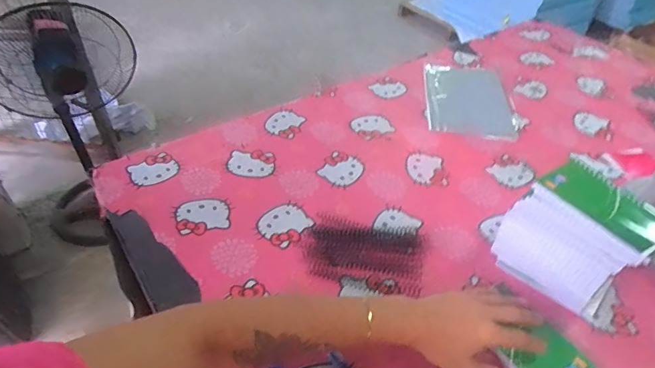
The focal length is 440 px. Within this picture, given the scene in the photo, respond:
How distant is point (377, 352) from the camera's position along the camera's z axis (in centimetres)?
51.7

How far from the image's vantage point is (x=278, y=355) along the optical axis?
0.416 metres

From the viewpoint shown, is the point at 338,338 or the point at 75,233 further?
the point at 75,233

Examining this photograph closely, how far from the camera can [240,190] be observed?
2.354ft

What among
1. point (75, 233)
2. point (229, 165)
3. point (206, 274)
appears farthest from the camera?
point (75, 233)

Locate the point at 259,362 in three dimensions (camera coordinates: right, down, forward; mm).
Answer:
(-64, 169, 409)

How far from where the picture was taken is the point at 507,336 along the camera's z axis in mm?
489

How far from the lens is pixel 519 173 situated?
788mm

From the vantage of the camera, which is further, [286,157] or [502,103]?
[502,103]

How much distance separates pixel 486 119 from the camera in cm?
91.6

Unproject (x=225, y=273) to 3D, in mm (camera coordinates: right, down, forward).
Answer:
(-138, 121, 589)

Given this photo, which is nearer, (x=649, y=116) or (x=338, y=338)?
(x=338, y=338)

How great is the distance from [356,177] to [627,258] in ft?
1.278

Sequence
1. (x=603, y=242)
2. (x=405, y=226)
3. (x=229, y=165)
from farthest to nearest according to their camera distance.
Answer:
1. (x=229, y=165)
2. (x=405, y=226)
3. (x=603, y=242)

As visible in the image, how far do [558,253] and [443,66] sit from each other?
0.626 meters

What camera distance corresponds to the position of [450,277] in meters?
0.608

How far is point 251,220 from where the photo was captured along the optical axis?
2.165ft

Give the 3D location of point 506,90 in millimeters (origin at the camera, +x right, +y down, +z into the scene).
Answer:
(396, -207, 1013)

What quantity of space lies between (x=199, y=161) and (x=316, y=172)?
0.659 ft

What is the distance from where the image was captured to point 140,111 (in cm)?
231.0

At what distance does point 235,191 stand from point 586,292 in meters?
0.505

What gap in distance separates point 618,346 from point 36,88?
1609 mm

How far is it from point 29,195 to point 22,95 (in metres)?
1.040
